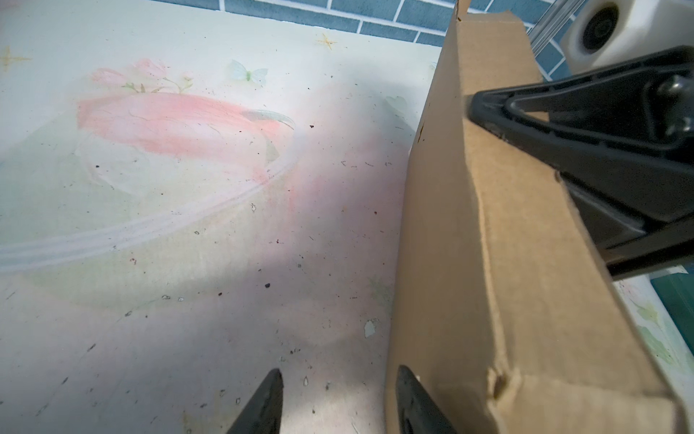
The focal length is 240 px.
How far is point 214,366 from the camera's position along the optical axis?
0.161 meters

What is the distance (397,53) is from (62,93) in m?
0.428

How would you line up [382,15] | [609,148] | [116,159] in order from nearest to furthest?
[609,148]
[116,159]
[382,15]

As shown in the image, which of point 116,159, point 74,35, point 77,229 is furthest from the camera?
point 74,35

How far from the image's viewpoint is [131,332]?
6.16 inches

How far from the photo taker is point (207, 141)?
0.762 feet

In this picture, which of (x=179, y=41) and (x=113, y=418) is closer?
(x=113, y=418)

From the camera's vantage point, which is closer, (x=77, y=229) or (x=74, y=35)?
(x=77, y=229)

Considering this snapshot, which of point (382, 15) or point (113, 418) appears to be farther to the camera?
point (382, 15)

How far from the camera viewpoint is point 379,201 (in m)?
0.260

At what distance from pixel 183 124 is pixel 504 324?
28.3 cm

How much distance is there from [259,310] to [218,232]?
0.225 ft

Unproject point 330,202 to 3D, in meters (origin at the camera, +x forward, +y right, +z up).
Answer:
(0.242, -0.008, 0.031)

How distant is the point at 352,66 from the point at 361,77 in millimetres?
24

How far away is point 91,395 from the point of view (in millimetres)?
139

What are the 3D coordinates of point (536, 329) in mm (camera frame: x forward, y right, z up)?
(64, 52, -22)

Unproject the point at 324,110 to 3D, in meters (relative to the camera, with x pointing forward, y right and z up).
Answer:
(0.298, -0.016, 0.144)

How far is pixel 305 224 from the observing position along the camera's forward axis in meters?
0.224

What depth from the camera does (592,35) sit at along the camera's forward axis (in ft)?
0.455

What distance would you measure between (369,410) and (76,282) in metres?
0.214

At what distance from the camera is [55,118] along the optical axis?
20.1cm

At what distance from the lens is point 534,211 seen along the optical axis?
86mm
